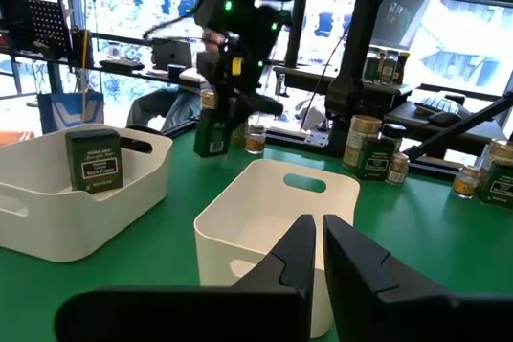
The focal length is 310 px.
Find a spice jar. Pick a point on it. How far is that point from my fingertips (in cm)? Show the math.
Where the fingertips would meet: at (309, 230), depth ≈ 11.0 cm
Spice jar: at (466, 181), depth ≈ 59.8 cm
Ahead = object depth - fingertip depth = 59.8 - 11.0 = 48.8 cm
Right of the fingertips ≈ 35.0 cm
Down from the fingertips ≈ -0.8 cm
Total distance = √(ahead² + right² + down²) = √(48.8² + 35.0² + (-0.8)²) = 60.1 cm
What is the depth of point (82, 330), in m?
0.036
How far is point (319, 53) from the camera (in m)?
2.738
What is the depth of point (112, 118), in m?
3.059
